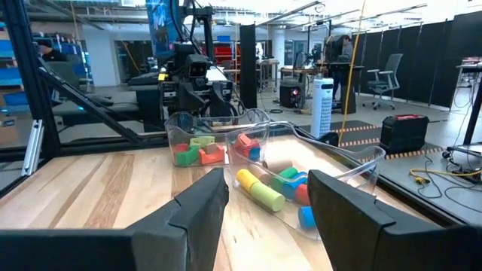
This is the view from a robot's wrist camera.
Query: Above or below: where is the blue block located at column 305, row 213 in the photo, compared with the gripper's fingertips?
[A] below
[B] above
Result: A
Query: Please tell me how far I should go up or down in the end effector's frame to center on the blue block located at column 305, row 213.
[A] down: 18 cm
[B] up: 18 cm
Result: A
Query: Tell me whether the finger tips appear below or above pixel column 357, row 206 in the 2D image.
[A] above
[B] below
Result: A
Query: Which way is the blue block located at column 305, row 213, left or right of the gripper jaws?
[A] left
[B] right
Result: B
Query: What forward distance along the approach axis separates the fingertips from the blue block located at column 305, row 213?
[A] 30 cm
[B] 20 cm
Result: B
